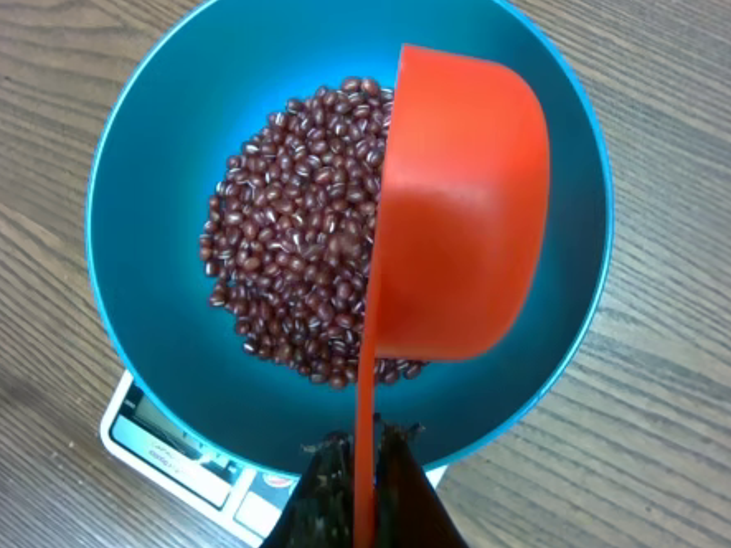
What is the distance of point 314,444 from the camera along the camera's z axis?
0.182m

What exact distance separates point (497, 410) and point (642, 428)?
124mm

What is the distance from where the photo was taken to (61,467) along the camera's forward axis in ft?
0.914

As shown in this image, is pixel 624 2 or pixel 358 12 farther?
pixel 624 2

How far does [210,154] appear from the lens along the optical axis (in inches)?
8.55

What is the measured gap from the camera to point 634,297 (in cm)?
24.9

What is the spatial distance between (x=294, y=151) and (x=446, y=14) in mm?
79

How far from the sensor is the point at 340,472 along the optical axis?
75mm

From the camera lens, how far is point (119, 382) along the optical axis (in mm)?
259

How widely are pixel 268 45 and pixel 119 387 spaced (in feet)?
0.565

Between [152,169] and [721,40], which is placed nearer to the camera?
[152,169]

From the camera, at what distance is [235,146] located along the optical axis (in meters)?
0.223

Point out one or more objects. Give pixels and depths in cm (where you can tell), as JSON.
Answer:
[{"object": "orange plastic scoop", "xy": [456, 202]}, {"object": "round deep blue plastic bowl", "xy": [136, 185], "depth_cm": 19.0}, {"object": "small dark red-brown beans", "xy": [292, 253], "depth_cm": 21.3}]

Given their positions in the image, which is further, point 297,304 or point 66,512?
point 66,512

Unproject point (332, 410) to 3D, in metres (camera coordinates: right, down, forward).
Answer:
(-0.013, 0.052, 0.207)

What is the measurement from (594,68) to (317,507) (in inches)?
10.35

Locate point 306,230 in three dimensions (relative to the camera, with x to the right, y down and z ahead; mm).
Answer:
(-23, -17, 212)

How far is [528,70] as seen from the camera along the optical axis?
0.553ft
